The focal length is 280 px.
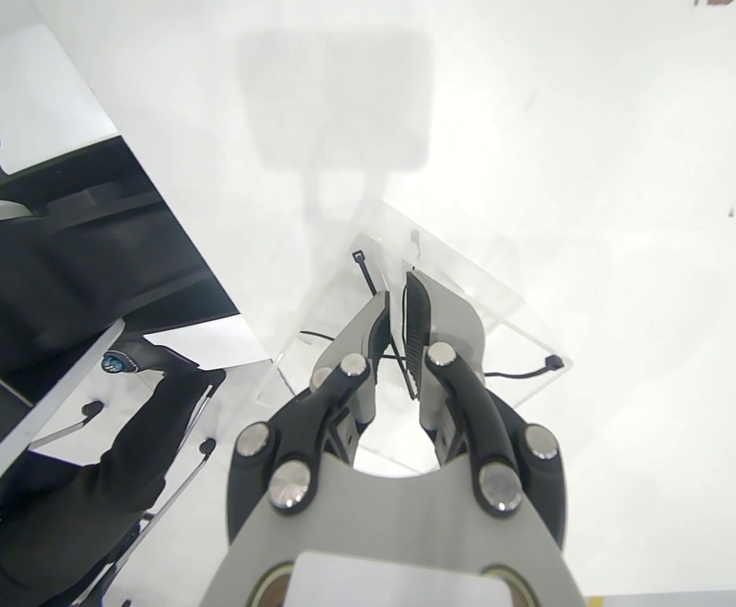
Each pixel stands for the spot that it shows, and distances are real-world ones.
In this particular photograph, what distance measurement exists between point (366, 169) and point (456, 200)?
40mm

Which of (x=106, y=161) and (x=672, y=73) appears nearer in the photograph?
(x=672, y=73)

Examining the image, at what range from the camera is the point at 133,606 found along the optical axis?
111.29 inches

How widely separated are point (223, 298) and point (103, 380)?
1095 millimetres

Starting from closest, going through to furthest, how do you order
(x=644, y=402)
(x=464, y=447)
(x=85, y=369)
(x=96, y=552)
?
(x=464, y=447)
(x=644, y=402)
(x=85, y=369)
(x=96, y=552)

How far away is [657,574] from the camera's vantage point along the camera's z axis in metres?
0.266

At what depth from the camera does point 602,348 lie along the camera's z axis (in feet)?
0.460

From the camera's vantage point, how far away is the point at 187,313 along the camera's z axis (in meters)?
0.562

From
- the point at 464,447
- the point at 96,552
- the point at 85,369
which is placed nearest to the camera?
the point at 464,447

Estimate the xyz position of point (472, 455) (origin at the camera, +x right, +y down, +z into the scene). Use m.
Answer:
(0.024, 0.034, 0.062)

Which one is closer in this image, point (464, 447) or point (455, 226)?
point (464, 447)

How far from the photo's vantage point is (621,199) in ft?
0.333

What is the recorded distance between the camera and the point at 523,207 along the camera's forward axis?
0.359 ft

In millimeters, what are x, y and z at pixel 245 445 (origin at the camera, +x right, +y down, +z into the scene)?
(-30, 35, 75)

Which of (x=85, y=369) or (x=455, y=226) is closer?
(x=455, y=226)

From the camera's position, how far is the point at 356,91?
0.321 feet

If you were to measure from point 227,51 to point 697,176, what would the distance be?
183 millimetres

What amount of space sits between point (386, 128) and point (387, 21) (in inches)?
1.20

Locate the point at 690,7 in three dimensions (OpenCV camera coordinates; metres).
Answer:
(0.102, -0.094, 0.070)

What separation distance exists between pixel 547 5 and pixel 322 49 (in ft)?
0.245

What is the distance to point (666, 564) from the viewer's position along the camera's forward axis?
25.4 cm

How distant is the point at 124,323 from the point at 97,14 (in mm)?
613

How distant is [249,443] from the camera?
0.075 metres
